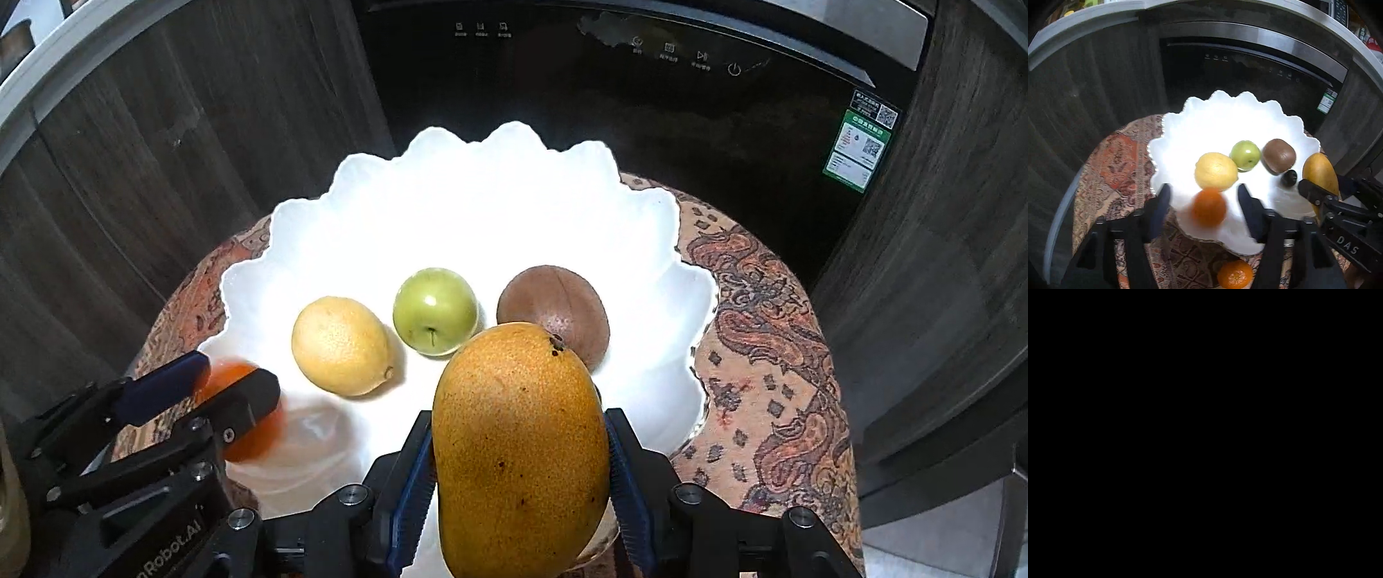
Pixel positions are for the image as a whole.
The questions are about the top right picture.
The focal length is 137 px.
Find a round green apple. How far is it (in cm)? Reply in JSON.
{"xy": [1245, 155], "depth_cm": 19.9}
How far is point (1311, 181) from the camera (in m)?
0.107
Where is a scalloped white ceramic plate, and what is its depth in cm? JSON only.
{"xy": [1227, 124], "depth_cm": 27.2}
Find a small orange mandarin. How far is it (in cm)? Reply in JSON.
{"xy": [1209, 206], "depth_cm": 14.8}
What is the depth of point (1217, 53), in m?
0.321
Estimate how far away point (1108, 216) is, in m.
0.170
